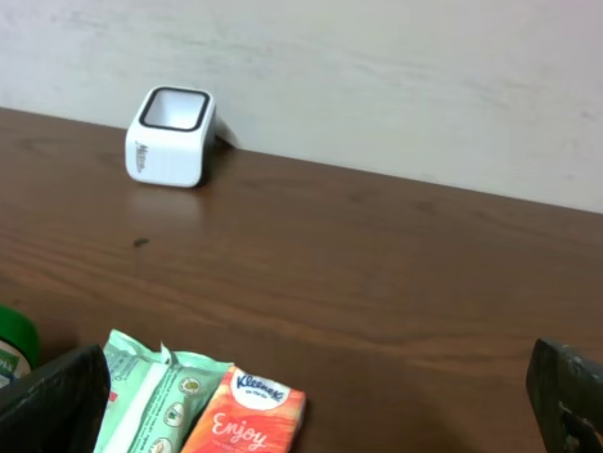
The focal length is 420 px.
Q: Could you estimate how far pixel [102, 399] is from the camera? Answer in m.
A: Somewhere near 0.094 metres.
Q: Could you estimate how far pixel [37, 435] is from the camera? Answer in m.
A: Somewhere near 0.074 metres.
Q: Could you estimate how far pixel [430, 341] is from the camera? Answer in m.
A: Somewhere near 0.333 metres.
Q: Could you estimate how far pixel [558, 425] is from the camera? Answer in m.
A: Somewhere near 0.083 metres.
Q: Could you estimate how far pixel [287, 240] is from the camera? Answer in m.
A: Somewhere near 0.432 metres.
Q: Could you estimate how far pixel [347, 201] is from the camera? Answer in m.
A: Somewhere near 0.521 metres.
